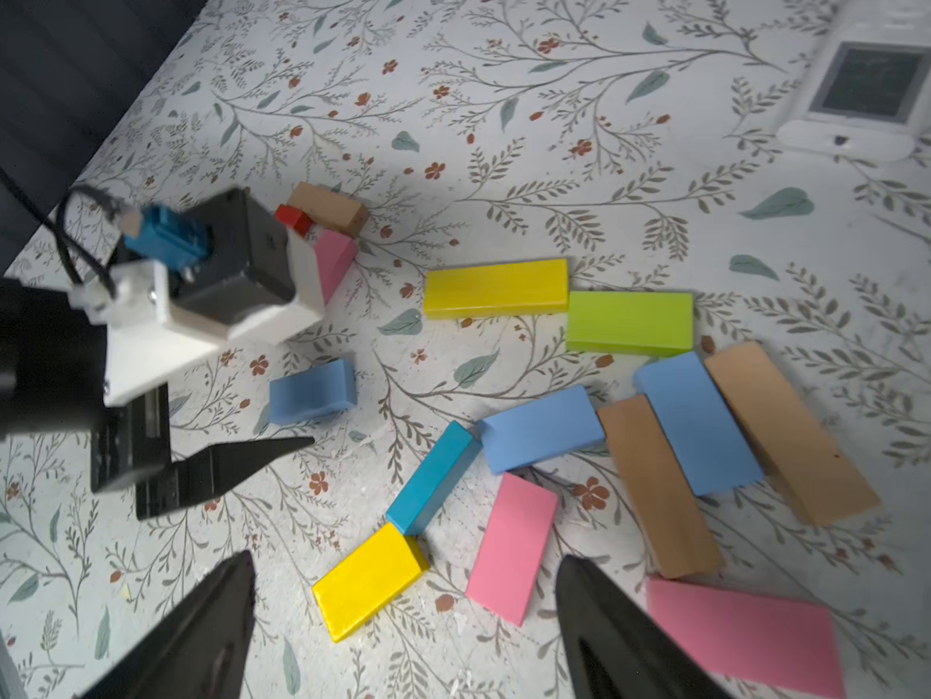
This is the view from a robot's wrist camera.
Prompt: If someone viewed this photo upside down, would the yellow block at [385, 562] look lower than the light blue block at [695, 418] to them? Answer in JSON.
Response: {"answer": "no"}

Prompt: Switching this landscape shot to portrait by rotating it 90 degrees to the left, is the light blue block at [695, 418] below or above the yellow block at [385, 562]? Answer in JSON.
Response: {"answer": "above"}

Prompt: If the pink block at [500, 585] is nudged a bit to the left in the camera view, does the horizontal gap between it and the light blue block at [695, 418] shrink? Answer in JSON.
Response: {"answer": "no"}

